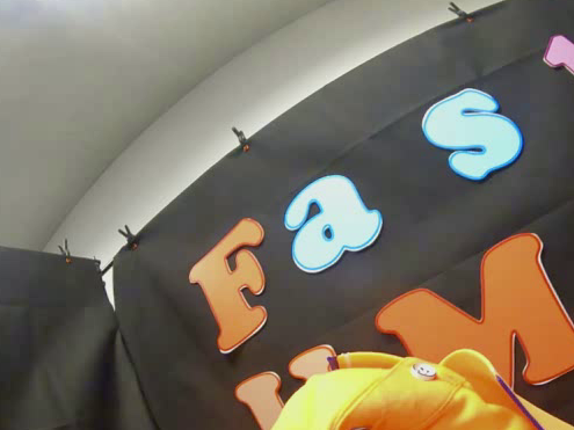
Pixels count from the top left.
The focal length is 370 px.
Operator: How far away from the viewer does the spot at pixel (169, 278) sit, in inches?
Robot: It's roughly 42.6in from the lens.
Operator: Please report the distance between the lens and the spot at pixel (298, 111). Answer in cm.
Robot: Depth: 106.4cm.
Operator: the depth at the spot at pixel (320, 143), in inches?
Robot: 38.2in, roughly.
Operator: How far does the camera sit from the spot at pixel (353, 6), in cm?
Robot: 190.4cm or so.
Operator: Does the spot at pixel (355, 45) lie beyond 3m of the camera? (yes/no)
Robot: no
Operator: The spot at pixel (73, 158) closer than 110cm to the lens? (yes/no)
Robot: no
